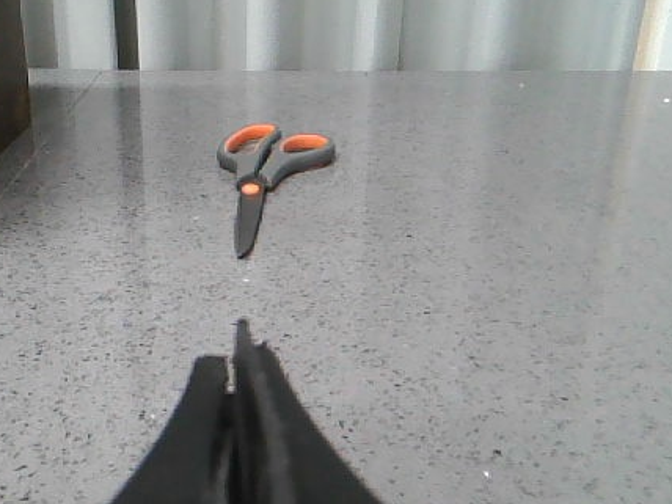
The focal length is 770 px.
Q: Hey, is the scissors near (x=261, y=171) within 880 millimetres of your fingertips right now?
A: yes
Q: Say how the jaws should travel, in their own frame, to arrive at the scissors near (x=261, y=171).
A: 18 millimetres to the right, 83 millimetres down and 365 millimetres forward
